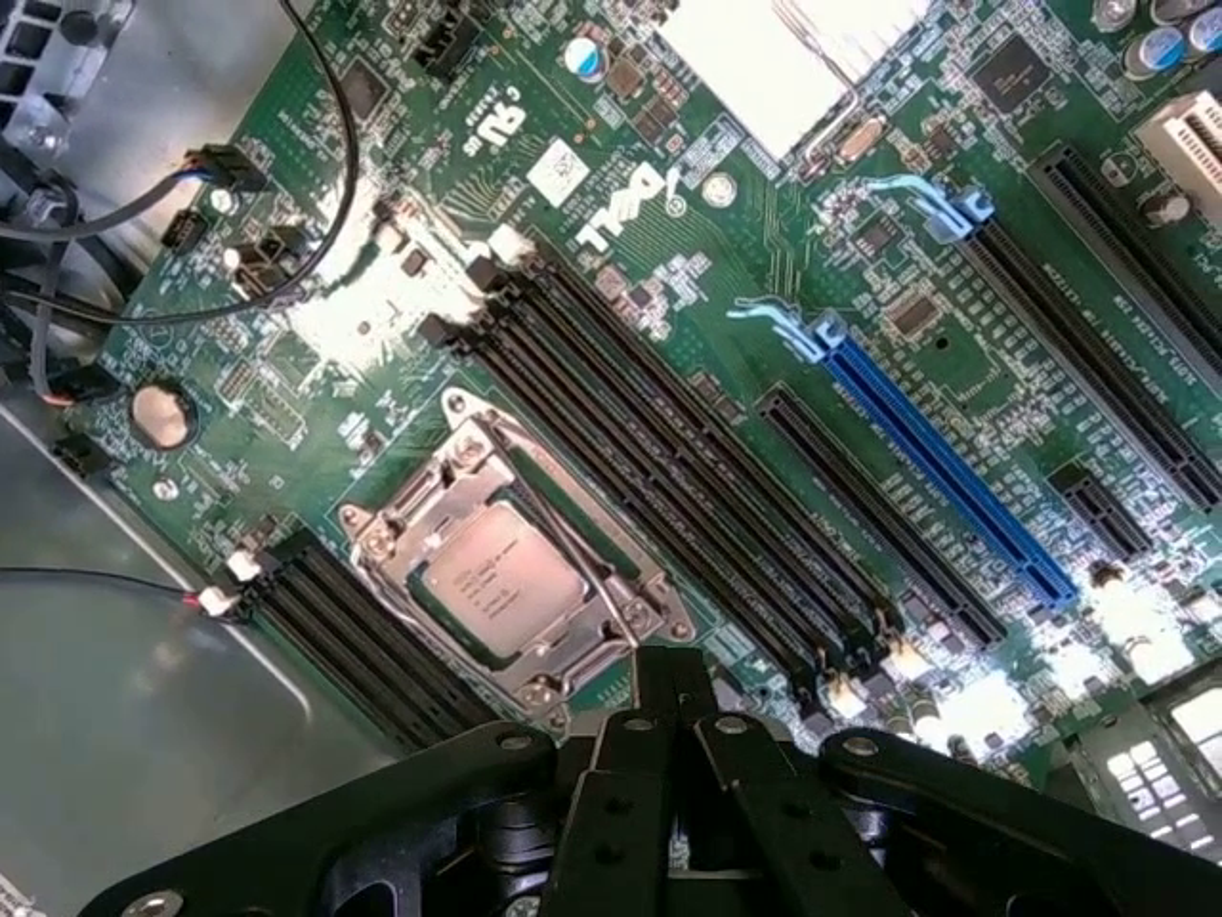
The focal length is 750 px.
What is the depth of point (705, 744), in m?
0.106
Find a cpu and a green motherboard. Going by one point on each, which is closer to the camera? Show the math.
Cpu: pixel (501, 575), depth ≈ 23.0 cm
Green motherboard: pixel (764, 251), depth ≈ 19.0 cm
Depths: 19.0 < 23.0
Closer: green motherboard
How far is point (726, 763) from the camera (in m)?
0.099
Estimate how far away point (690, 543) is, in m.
0.219
